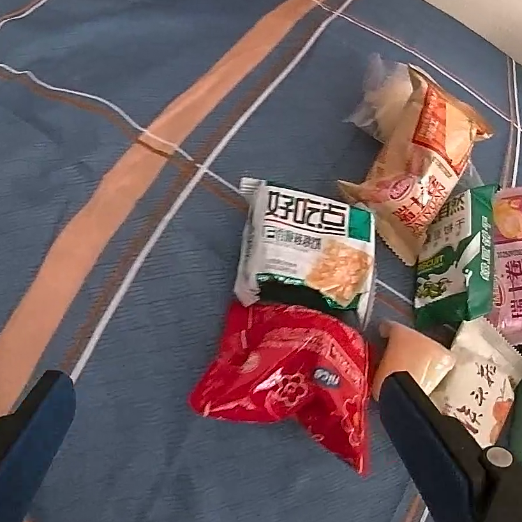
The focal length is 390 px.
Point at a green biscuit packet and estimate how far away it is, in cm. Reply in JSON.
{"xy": [455, 261], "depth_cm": 17.6}
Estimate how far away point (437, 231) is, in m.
0.20
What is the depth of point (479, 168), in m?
0.24
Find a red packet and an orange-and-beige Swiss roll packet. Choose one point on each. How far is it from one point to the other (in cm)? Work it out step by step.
Red packet: pixel (284, 362), depth ≈ 14.0 cm
Orange-and-beige Swiss roll packet: pixel (426, 131), depth ≈ 17.4 cm
Gap in the image plane ≈ 13.2 cm
Depth gap = 17.4 − 14.0 = 3.4 cm
Distance = √(gap in the image plane² + depth gap²) = √(13.2² + 3.4²) = 13.6 cm
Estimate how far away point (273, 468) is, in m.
0.16
